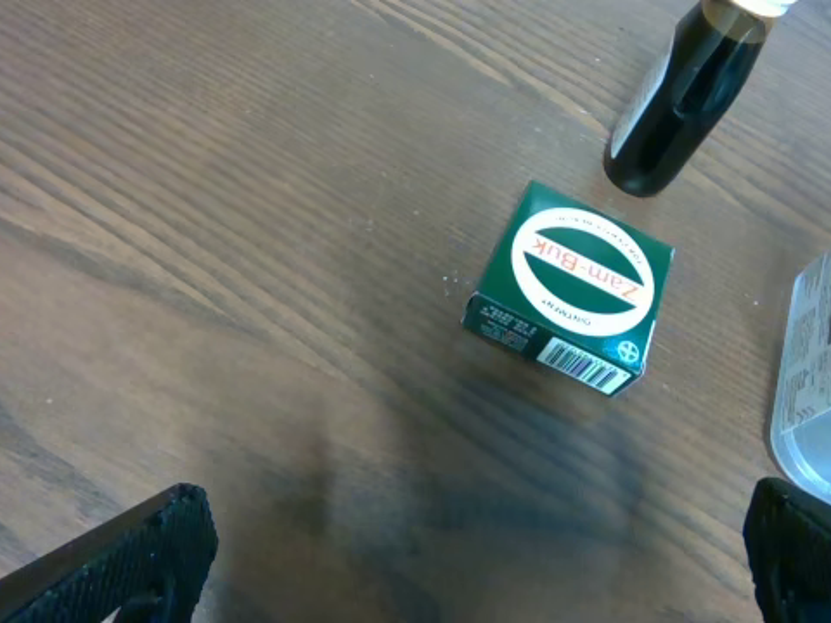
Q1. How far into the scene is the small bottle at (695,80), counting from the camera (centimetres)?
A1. 21.6

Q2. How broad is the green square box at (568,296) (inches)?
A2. 2.5

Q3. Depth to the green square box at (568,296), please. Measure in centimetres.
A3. 20.0

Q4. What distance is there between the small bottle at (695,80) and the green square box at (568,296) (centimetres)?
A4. 10.0

